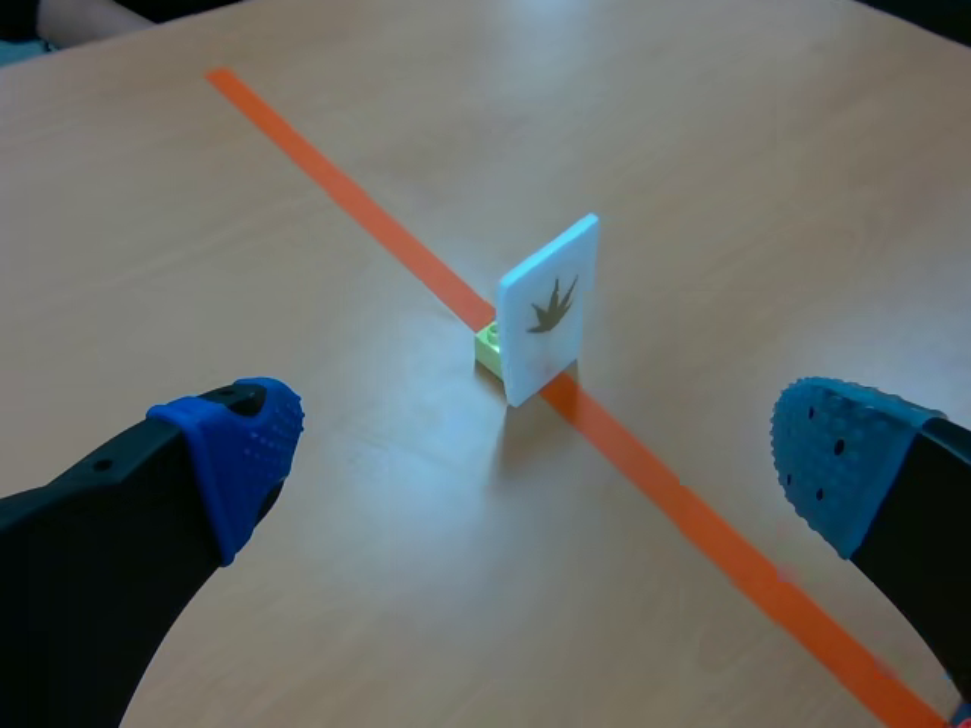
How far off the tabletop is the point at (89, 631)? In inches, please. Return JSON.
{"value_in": 7.1}
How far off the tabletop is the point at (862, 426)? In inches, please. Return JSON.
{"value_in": 7.3}
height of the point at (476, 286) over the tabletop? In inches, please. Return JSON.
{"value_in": 0.0}
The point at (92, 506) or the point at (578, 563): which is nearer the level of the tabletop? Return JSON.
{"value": "point at (578, 563)"}
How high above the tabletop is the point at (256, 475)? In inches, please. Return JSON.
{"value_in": 6.5}
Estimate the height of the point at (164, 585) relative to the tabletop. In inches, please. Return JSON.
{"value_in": 6.7}
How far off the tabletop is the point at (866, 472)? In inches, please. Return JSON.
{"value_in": 7.1}
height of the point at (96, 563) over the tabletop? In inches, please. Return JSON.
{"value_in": 7.3}
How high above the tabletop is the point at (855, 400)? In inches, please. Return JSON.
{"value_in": 7.3}
